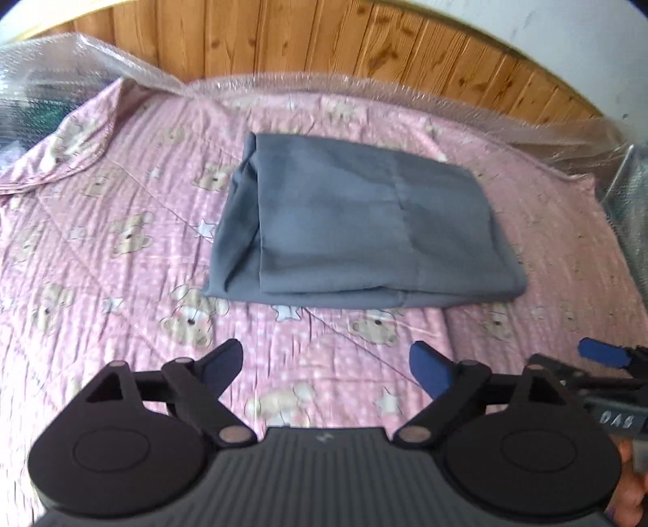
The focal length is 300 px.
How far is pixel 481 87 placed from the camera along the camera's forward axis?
1.459ft

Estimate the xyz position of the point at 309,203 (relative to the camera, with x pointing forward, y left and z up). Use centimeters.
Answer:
(29.5, 1.6, 6.9)

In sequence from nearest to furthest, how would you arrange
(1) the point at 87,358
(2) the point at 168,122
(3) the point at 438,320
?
(1) the point at 87,358 < (3) the point at 438,320 < (2) the point at 168,122

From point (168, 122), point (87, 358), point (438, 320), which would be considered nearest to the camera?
point (87, 358)

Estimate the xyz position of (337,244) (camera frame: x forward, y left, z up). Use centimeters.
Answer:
(27.8, -1.1, 2.7)

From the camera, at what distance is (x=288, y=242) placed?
0.267 metres

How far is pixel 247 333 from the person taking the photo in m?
0.243

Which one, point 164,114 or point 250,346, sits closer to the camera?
point 250,346

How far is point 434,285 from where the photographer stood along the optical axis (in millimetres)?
277

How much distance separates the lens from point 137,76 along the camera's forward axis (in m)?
0.347

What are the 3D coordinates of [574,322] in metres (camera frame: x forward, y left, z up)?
(0.309, -0.349, -0.068)

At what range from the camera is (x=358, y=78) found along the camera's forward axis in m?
0.446

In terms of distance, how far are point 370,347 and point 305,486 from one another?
218 mm

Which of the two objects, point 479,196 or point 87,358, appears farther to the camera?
point 479,196

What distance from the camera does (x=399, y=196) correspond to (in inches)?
12.53

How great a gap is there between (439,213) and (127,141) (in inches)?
17.42

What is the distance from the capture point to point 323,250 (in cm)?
27.1

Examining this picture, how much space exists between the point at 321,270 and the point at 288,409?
0.119 m

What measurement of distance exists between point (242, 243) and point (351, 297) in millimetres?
108

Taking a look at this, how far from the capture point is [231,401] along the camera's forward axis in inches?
8.47

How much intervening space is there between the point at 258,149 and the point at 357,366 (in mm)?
257

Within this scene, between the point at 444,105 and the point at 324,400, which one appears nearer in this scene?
the point at 324,400

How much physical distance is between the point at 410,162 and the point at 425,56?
0.257 meters
